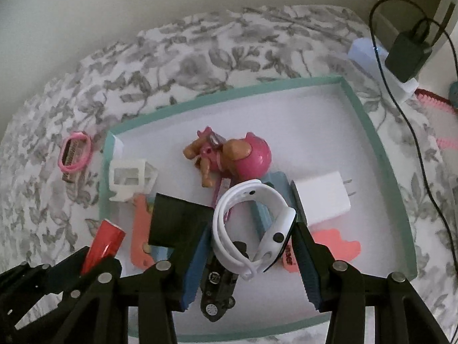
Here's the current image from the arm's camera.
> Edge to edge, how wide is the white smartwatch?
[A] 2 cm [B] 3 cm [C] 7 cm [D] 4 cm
D
